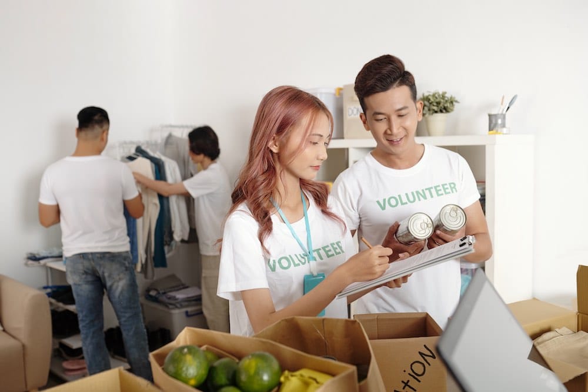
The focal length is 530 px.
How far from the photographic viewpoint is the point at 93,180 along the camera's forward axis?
3143mm

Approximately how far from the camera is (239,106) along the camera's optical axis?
416cm

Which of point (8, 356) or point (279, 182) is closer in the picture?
point (279, 182)

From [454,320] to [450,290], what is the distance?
1.13m

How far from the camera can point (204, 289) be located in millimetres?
3834

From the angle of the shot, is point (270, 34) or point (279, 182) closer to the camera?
point (279, 182)

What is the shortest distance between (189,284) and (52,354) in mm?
1203

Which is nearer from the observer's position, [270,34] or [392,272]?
[392,272]

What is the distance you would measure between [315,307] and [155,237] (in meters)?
2.78

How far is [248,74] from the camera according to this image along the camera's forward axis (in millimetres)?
4051

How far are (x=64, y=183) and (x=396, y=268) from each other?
2501 millimetres

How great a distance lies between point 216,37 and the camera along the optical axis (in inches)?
169

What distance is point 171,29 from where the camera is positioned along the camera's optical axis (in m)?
4.73

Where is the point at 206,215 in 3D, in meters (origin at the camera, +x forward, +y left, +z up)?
(3.80, 0.62, -0.14)

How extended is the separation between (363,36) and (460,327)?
2.80 metres

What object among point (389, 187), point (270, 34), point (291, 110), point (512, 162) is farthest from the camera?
point (270, 34)

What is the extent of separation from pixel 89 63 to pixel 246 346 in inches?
152

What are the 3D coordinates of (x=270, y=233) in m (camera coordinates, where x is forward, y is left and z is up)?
(1.41, 0.06, -0.10)

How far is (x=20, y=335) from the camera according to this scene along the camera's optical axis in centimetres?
309

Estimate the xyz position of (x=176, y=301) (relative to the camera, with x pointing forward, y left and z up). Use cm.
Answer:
(398, 88, -79)

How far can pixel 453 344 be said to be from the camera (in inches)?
24.2

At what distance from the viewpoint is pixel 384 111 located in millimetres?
1679

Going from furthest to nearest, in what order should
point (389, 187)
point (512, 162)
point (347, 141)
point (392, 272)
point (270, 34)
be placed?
1. point (270, 34)
2. point (347, 141)
3. point (512, 162)
4. point (389, 187)
5. point (392, 272)
